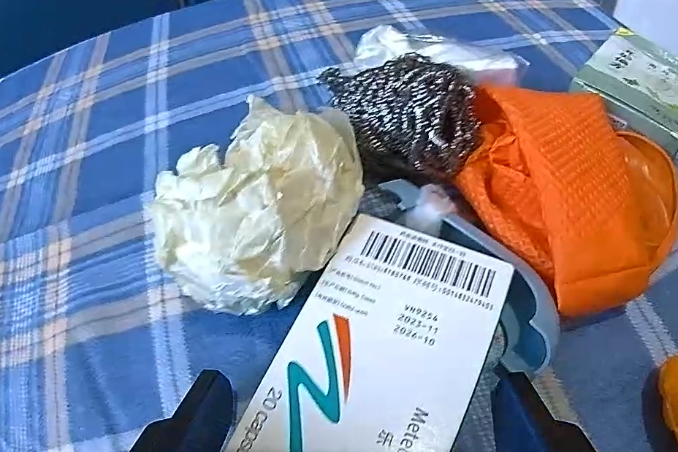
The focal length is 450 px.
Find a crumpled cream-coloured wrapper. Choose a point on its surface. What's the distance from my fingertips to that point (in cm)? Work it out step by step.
Where the fingertips would meet: at (366, 376), depth ≈ 13.1 cm
Crumpled cream-coloured wrapper: at (261, 205), depth ≈ 10.4 cm
Forward = object depth - fingertip depth = 10.4 - 13.1 = -2.7 cm
Right of the fingertips ≈ -2.5 cm
Down from the fingertips ≈ -4.7 cm
Total distance = sqrt(forward^2 + right^2 + down^2) = sqrt((-2.7)^2 + (-2.5)^2 + (-4.7)^2) = 6.0 cm
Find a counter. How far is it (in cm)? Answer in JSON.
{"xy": [12, 271], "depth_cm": 14.8}
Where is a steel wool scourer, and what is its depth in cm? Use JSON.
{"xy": [415, 110], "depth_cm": 13.3}
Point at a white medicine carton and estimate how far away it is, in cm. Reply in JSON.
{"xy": [378, 395], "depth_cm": 10.1}
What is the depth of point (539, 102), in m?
0.139
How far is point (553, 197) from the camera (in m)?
0.123
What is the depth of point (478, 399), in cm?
12.1
